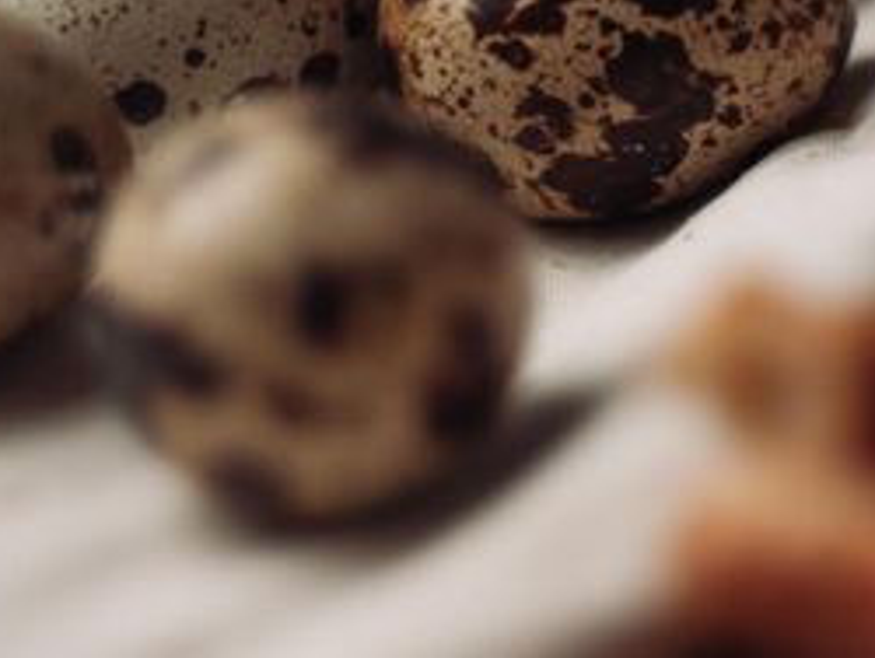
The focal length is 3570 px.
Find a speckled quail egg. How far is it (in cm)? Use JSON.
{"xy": [614, 19], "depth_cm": 23.3}
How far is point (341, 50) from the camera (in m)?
0.25
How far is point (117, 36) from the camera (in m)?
0.24
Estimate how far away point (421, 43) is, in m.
0.24
